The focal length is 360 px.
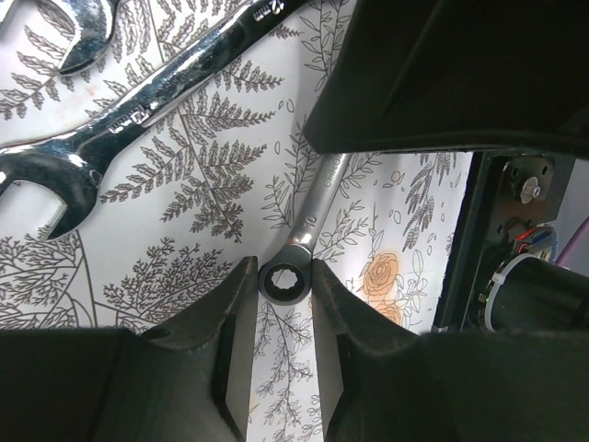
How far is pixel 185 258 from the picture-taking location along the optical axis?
13.9 cm

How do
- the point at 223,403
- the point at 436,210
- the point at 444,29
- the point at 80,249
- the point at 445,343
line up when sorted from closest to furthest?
the point at 445,343, the point at 223,403, the point at 444,29, the point at 80,249, the point at 436,210

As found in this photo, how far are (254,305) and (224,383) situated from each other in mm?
61

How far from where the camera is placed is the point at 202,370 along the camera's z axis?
0.053m

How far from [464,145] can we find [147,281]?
11.4cm

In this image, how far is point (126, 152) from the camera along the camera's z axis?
4.58 inches

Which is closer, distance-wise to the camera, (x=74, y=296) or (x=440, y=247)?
(x=74, y=296)

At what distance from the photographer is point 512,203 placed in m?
0.257

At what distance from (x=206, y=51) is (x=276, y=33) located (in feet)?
0.091

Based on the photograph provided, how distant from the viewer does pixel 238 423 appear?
0.304 feet

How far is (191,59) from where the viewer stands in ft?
0.385

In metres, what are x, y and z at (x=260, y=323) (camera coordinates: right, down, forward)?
(-0.012, 0.047, 0.169)

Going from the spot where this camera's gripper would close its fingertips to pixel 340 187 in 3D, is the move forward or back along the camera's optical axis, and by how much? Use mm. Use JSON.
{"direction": "forward", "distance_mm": 19}

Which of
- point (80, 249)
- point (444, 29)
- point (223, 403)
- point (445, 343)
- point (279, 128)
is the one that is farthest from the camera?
point (279, 128)

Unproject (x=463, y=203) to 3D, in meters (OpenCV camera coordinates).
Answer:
(0.112, -0.013, 0.228)

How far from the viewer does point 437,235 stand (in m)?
0.220

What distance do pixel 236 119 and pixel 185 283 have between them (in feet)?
0.217

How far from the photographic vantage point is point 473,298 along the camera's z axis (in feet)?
0.848

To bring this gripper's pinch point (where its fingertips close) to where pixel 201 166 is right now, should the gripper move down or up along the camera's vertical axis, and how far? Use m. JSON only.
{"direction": "up", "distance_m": 0.039}

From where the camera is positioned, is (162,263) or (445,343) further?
(162,263)

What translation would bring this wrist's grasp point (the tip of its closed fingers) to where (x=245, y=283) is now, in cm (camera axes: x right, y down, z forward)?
(-1.2, 0.1, -3.5)

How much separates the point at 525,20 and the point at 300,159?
89 millimetres

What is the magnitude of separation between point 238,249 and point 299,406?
11.1cm

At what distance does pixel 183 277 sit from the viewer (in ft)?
0.463

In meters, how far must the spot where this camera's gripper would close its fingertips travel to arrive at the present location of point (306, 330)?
0.053

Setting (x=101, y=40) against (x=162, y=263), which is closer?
(x=101, y=40)

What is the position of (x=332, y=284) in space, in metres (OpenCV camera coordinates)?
(0.014, 0.019, 0.112)
